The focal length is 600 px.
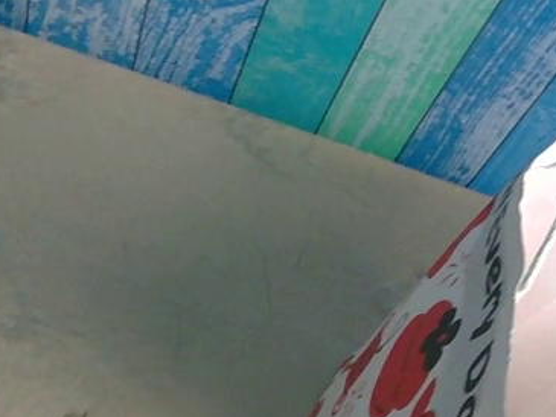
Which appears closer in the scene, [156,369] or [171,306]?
[156,369]

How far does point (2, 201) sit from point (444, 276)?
12.65 inches

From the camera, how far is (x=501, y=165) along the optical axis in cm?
65.2

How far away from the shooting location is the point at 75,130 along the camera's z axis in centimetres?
50.7

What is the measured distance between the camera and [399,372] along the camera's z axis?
0.774 ft

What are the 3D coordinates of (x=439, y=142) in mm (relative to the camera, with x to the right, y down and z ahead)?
(175, -72, 637)

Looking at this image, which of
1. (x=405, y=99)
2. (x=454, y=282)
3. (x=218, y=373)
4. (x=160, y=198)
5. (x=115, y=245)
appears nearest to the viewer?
(x=454, y=282)

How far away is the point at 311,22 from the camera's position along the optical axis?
555mm

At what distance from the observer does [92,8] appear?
1.841ft

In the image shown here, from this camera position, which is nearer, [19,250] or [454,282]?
[454,282]

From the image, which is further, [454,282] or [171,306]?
[171,306]

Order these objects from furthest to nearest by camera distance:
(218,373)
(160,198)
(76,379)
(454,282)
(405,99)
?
(405,99) → (160,198) → (218,373) → (76,379) → (454,282)

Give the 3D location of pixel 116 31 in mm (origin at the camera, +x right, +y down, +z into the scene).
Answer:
(-145, -160, 574)

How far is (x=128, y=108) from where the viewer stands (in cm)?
54.5

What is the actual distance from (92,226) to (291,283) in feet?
0.51

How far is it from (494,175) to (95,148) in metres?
0.42

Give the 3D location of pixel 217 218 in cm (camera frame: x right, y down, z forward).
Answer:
(-4.9, 0.9, 49.8)

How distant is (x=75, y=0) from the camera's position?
0.56 meters

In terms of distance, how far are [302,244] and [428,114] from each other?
212mm

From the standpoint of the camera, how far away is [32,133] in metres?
0.49

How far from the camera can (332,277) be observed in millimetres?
500

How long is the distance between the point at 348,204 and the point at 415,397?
36.9 centimetres

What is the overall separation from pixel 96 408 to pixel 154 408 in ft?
0.11
